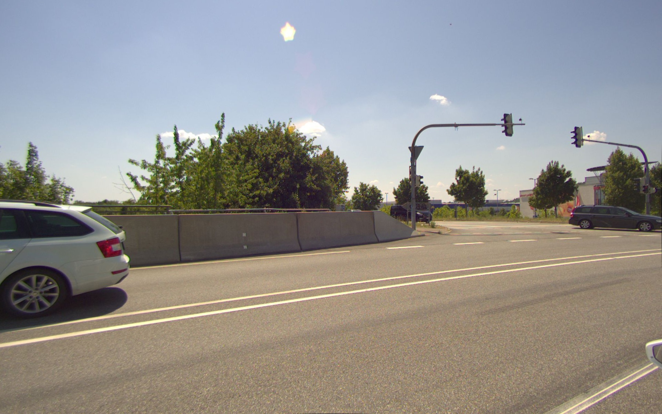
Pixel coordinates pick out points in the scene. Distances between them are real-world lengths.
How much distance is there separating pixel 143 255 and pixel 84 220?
0.89m

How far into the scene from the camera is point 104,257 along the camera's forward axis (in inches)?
195

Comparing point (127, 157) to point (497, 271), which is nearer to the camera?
point (497, 271)

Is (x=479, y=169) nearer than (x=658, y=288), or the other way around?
(x=658, y=288)

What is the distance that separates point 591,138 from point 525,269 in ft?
72.8

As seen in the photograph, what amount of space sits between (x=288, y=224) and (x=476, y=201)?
193ft

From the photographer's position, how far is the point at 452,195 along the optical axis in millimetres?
56117

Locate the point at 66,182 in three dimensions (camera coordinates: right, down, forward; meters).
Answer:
(-9.42, -0.91, 11.96)

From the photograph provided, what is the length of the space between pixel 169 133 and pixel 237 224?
609 cm

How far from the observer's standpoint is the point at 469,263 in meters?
8.25

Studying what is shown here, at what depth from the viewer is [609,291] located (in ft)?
18.7

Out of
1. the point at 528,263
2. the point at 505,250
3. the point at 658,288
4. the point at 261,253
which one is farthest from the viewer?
the point at 505,250

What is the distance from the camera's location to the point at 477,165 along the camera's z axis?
54.2m

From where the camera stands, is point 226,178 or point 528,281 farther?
point 226,178

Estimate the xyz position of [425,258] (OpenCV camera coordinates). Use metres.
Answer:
(2.36, 1.21, 8.70)

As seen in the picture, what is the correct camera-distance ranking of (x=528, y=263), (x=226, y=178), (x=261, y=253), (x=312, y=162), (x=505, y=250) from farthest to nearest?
(x=312, y=162)
(x=226, y=178)
(x=505, y=250)
(x=261, y=253)
(x=528, y=263)

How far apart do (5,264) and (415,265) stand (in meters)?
6.91

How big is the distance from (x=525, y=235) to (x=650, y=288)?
9135 mm

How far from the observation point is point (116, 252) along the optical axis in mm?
4867

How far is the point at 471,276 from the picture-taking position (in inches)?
262

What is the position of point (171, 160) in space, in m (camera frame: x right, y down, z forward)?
(-6.42, -1.88, 13.45)

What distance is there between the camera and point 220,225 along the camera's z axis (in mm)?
9460

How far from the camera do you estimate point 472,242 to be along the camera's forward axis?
11988 millimetres
